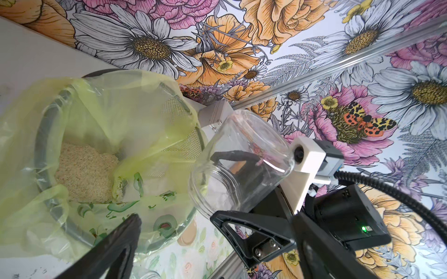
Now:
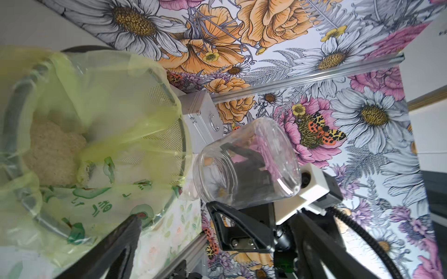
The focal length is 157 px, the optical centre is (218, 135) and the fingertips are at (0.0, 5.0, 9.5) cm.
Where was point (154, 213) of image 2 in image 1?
[177, 224]
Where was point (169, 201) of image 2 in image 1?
[192, 210]
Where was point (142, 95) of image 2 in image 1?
[159, 110]
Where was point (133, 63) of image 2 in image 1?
[145, 80]
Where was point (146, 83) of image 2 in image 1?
[161, 97]
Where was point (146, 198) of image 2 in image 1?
[170, 208]
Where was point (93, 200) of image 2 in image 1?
[123, 213]
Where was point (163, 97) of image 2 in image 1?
[178, 109]
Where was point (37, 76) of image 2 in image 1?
[62, 100]
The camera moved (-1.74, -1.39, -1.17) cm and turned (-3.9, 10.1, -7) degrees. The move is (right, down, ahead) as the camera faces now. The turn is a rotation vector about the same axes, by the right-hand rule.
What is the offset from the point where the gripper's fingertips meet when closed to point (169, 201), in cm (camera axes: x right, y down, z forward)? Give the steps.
Match in image 1: (192, 210)
Lens distortion: small
With the camera's turn undone = (192, 210) rotated by (3.9, -10.1, 7) degrees = (155, 195)
Parallax in x = 155 − 169 = -14 px
Pixels from centre = 155 − 218 = -63 px
Depth = (focal length × move right − pixels from centre × move ahead) ÷ parallax = (157 × (-1.74) − (-63) × (-1.17)) ÷ (-14) = (-273.18 − 73.71) ÷ (-14) = -346.89 ÷ (-14) = 24.8 cm
Right of the camera ≈ -7.8 cm
Down from the camera ≈ 9.8 cm
From the fingertips = (right, down, depth) − fingertips = (-7.8, 9.8, 24.8) − (0.0, 5.0, 9.5) = (-7.8, 4.8, 15.3) cm
Between the fingers? no
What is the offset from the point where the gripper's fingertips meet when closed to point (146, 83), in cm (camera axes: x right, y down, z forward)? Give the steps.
Match in image 1: (161, 97)
Lens distortion: small
With the camera's turn undone = (161, 97) rotated by (3.9, -10.1, 7) degrees = (132, 72)
Parallax in x = 132 − 146 = -14 px
Pixels from centre = 132 − 218 = -86 px
Depth = (focal length × move right − pixels from centre × move ahead) ÷ parallax = (157 × (-1.74) − (-86) × (-1.17)) ÷ (-14) = (-273.18 − 100.62) ÷ (-14) = -373.8 ÷ (-14) = 26.7 cm
Right of the camera ≈ -12.3 cm
Down from the camera ≈ -8.2 cm
From the fingertips = (right, down, depth) − fingertips = (-12.3, -8.2, 26.7) − (0.0, 5.0, 9.5) = (-12.3, -13.2, 17.2) cm
Between the fingers? no
